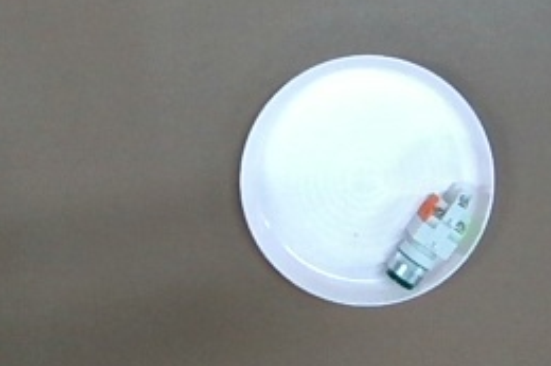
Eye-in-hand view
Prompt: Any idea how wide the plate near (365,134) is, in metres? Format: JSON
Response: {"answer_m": 0.183}

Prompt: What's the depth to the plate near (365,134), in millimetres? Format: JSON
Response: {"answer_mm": 609}

